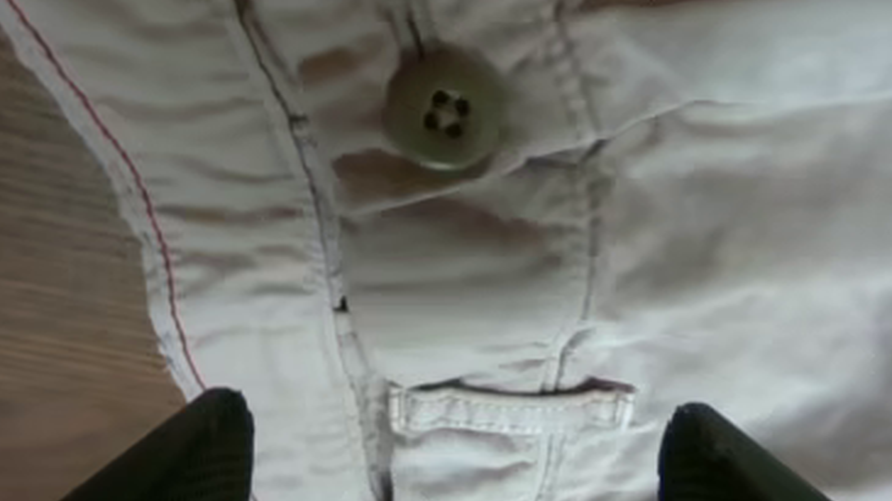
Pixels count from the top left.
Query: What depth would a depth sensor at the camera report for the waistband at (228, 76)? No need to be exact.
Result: Close to 138 mm.
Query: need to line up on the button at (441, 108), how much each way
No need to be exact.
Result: Correction is 3 mm left and 16 mm up.
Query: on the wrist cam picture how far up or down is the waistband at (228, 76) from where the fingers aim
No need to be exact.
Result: 23 mm up.
